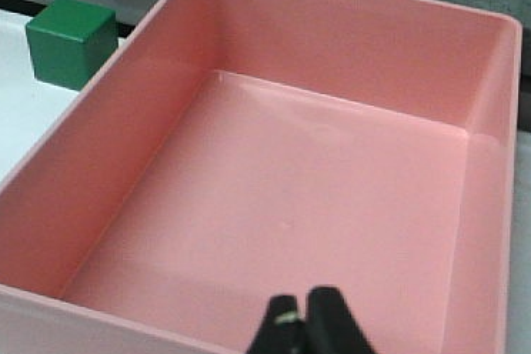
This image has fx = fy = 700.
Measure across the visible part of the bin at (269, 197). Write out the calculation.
Physical size ~ 25.3 cm
Edges: (0, 184), (511, 209)
Apparent size = sqrt((511 - 0)**2 + (209 - 184)**2) = 512 px
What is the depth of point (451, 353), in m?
0.376
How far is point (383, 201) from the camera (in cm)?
49.1
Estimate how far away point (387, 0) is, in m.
0.509
